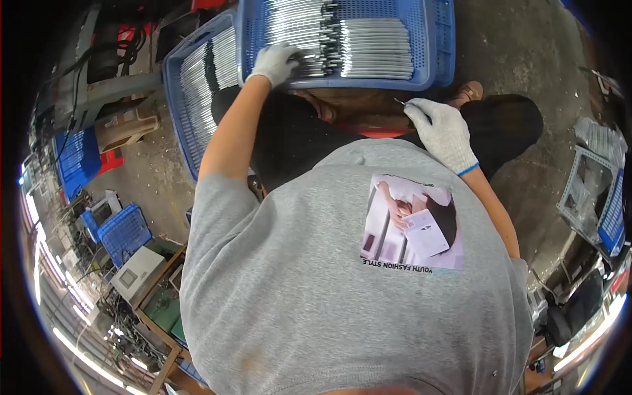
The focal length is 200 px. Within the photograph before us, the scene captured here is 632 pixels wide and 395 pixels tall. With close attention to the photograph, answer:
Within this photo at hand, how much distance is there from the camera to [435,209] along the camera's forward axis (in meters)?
0.174

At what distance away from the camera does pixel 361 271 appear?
161 millimetres

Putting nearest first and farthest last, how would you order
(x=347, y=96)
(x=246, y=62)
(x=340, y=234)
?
1. (x=340, y=234)
2. (x=246, y=62)
3. (x=347, y=96)

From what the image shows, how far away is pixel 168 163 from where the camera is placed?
1.037 m

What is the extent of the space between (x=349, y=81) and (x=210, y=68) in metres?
0.611

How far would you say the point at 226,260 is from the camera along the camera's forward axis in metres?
0.159

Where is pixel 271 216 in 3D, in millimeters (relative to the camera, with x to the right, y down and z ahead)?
(-63, 21, 212)

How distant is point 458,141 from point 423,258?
0.172m

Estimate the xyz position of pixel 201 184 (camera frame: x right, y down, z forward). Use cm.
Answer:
(-17.6, -1.8, 23.7)

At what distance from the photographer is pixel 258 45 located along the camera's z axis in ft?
1.286

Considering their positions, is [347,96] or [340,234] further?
[347,96]

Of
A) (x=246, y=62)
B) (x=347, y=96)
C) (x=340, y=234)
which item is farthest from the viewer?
(x=347, y=96)

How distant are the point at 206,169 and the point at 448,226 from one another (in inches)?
12.26

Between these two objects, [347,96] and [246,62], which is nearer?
[246,62]

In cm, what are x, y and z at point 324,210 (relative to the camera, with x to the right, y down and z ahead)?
(-0.6, 1.2, 19.1)

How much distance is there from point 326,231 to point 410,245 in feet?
0.251

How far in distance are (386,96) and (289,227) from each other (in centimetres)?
69.8

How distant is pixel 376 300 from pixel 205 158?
28.9cm

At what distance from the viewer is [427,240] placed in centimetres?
16.1

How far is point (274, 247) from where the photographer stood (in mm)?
166

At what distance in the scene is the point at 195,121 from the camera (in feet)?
2.221

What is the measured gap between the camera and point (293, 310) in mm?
140
